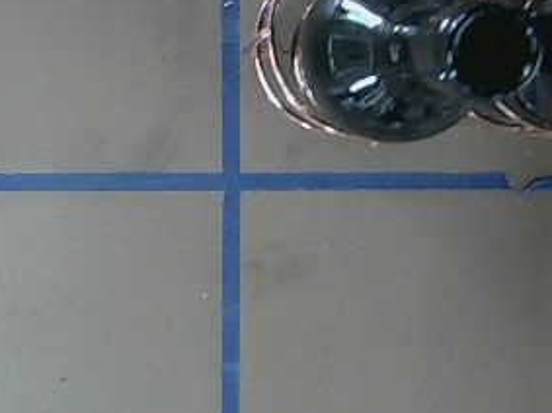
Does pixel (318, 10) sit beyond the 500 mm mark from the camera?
No

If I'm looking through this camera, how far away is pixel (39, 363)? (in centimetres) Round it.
49 cm

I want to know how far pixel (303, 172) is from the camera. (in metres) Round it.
0.50 m

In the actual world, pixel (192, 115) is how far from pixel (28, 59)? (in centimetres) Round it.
9 cm

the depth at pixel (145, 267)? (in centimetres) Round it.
49 cm

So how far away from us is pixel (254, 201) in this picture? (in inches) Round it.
20 in

